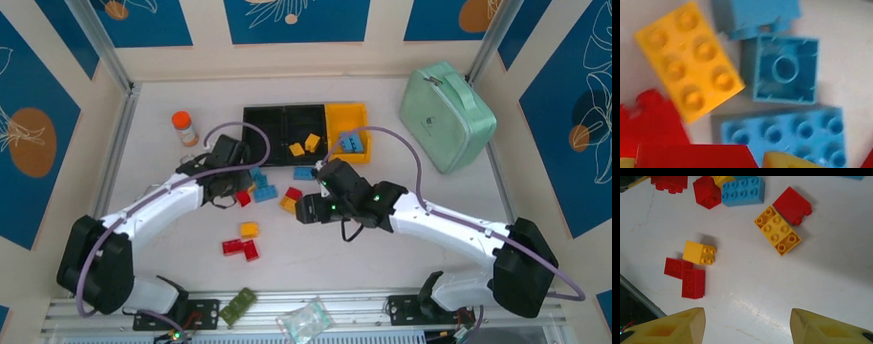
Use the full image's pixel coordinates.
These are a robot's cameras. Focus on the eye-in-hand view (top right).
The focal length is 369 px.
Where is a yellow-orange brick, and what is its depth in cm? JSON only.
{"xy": [688, 61], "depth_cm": 16.5}
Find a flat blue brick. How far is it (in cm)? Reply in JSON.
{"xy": [787, 134], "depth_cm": 17.4}
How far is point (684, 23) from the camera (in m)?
0.165
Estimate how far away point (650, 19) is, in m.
0.182
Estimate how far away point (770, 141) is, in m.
0.170
